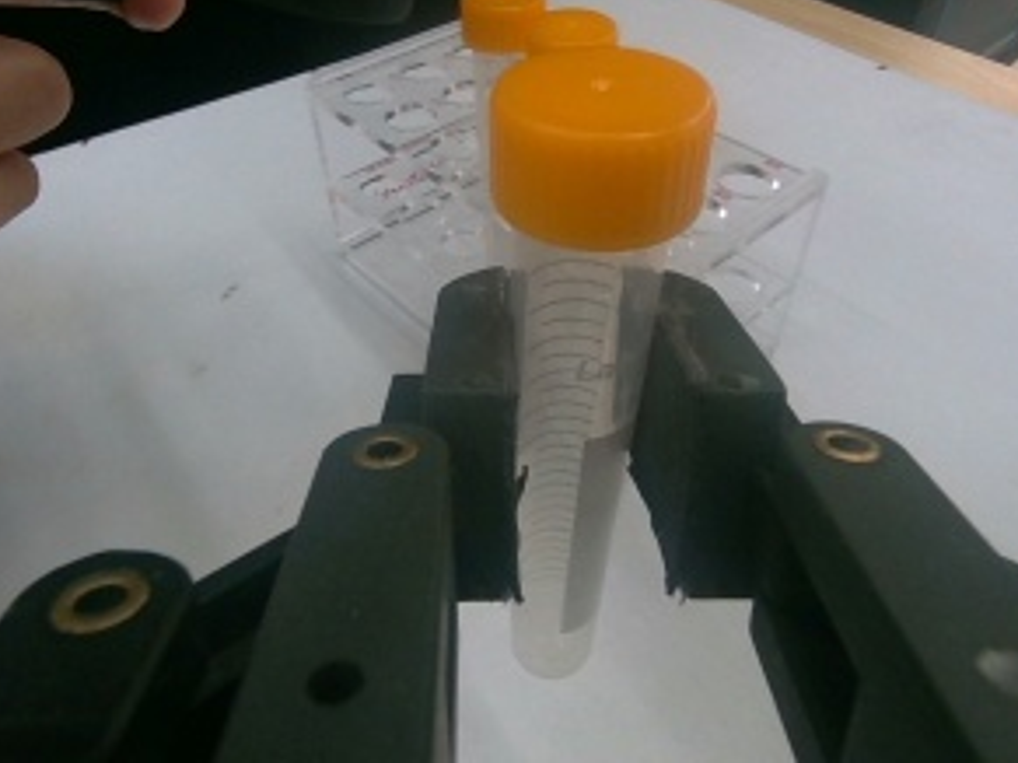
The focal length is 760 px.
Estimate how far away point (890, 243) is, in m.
0.310
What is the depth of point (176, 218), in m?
0.327
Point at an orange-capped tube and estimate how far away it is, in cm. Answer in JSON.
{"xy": [571, 264], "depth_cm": 7.0}
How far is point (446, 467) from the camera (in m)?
0.070
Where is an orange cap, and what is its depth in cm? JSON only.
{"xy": [505, 5], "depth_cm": 18.0}
